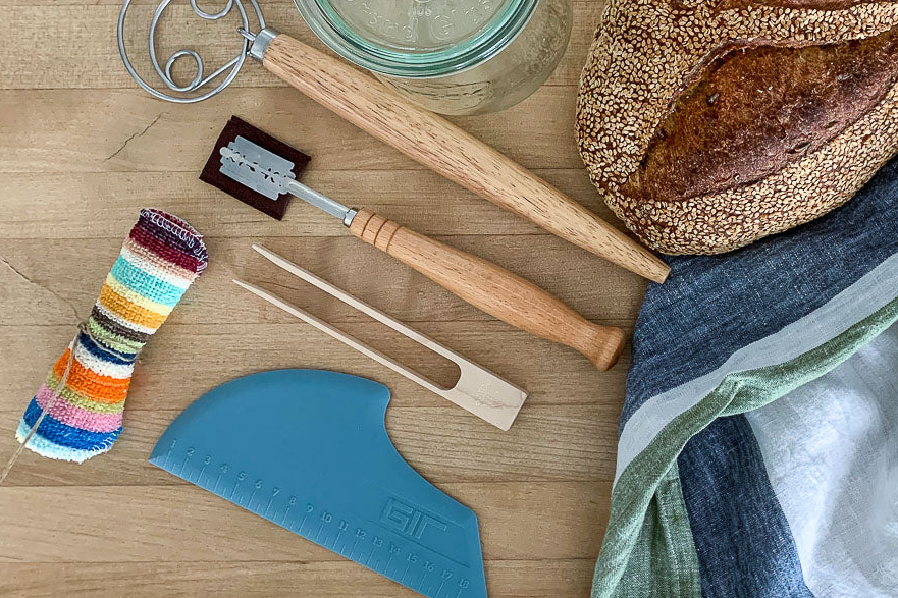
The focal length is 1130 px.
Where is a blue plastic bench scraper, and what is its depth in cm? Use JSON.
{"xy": [329, 479], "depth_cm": 61.1}
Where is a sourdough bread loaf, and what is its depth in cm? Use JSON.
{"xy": [795, 22], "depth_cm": 52.0}
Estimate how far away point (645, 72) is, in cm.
54.1
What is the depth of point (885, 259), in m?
0.550
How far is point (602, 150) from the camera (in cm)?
56.5
